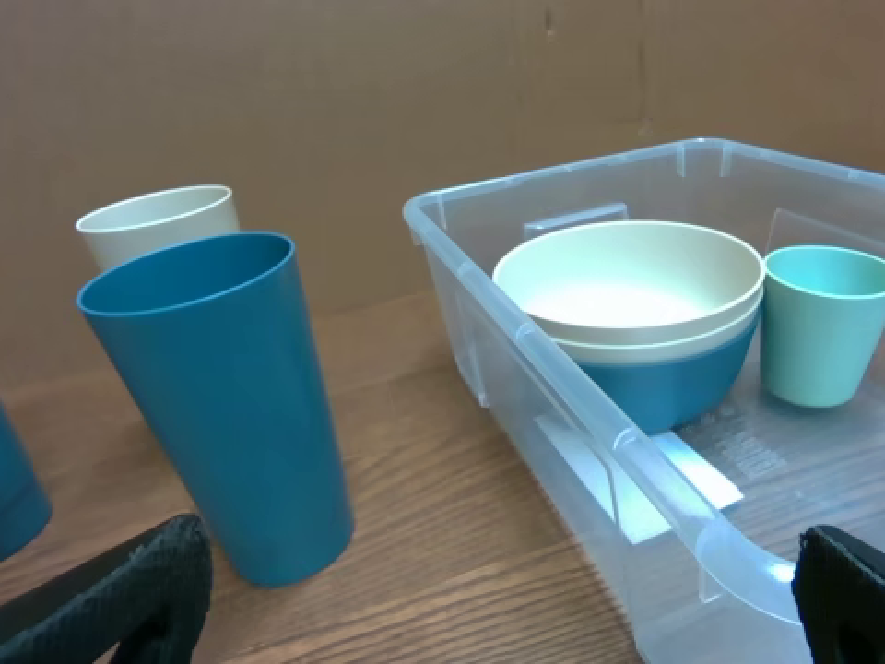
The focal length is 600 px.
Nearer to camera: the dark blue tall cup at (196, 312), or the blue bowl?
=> The dark blue tall cup
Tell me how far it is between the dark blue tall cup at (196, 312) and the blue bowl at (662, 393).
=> 239mm
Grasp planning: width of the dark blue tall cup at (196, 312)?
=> 76mm
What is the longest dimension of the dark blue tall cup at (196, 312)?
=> 178mm
